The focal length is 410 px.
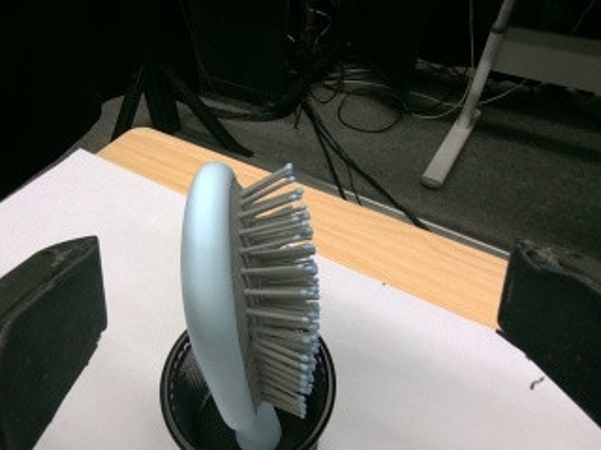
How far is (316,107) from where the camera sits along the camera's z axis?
1.746 metres

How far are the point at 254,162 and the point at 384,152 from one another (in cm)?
48.3

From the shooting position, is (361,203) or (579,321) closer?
(579,321)

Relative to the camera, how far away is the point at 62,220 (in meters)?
0.407

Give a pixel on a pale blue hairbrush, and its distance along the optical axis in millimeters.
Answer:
(243, 300), 119 millimeters

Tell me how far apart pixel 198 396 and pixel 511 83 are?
1.974m

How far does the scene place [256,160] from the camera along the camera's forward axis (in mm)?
1510

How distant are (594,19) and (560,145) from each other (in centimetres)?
41.6

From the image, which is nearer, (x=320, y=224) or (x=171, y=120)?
(x=320, y=224)

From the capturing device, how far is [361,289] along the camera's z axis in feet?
1.189

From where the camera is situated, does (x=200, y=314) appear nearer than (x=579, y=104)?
Yes

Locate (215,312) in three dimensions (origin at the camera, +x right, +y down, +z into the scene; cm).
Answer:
(-2.3, 2.3, 10.8)

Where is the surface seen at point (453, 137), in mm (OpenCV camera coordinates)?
(556, -320, 1544)

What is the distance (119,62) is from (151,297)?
1266 mm

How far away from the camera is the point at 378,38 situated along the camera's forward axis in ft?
5.420

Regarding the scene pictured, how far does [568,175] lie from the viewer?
58.34 inches

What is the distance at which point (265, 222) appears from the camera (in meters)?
0.124

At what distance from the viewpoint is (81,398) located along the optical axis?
28.9 cm
